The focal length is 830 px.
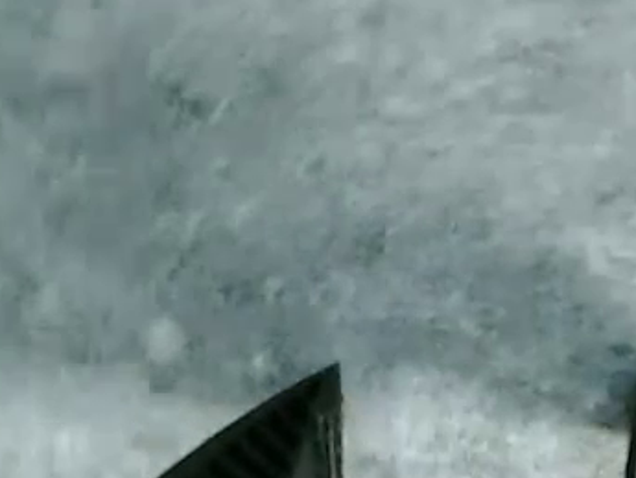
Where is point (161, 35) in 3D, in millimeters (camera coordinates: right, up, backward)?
(-19, 24, -104)

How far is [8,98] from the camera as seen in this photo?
0.109m

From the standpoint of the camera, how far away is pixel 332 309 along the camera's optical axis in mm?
113

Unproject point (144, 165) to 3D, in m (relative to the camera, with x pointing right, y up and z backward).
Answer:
(-0.022, 0.009, -0.109)

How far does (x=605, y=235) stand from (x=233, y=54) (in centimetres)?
5.2

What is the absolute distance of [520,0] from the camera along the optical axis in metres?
0.098

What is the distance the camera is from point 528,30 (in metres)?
0.099

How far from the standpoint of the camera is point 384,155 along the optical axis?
10.6 centimetres

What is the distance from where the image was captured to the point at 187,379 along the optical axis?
0.387 feet

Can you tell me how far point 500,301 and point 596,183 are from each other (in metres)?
0.020

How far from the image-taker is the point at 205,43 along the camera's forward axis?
0.104 metres

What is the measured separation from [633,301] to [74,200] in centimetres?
7.5

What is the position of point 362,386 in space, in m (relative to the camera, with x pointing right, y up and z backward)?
(0.006, -0.021, -0.116)

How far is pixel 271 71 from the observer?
0.341 ft

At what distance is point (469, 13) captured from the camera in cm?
9.9

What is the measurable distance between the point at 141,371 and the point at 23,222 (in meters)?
0.025
